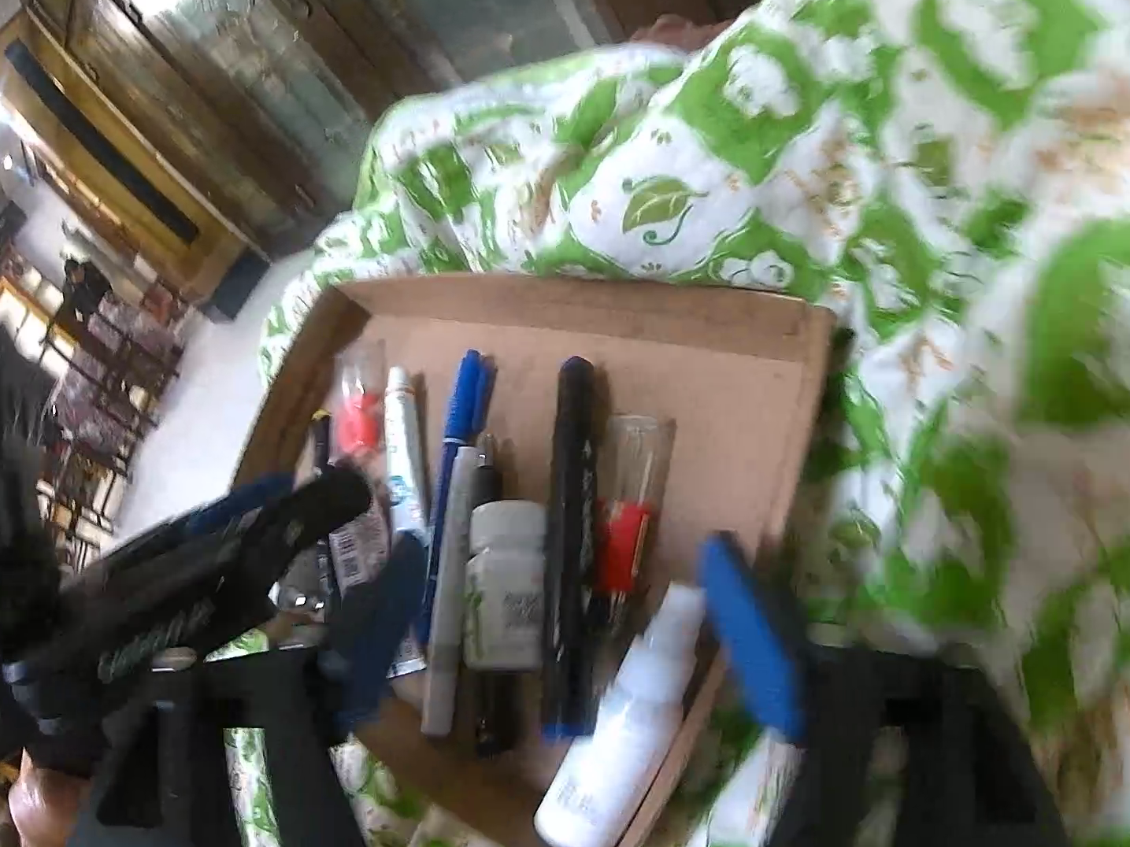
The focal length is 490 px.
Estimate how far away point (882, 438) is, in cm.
12.5
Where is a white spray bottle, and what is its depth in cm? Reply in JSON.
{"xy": [616, 730], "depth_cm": 11.6}
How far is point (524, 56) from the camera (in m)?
0.896
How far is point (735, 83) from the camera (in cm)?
12.2
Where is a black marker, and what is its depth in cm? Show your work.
Location: (569, 534)
Opposite edges: (544, 548), (594, 549)
Size in the image = √((594 - 544)² + (549 - 548)²) = 50 px
Physical size ≈ 1.6 cm
Distance = focal length · physical size / size in the image = 490 · 1.6 / 50 = 15.7 cm
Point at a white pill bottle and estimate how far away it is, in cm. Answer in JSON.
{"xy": [506, 597], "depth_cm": 14.9}
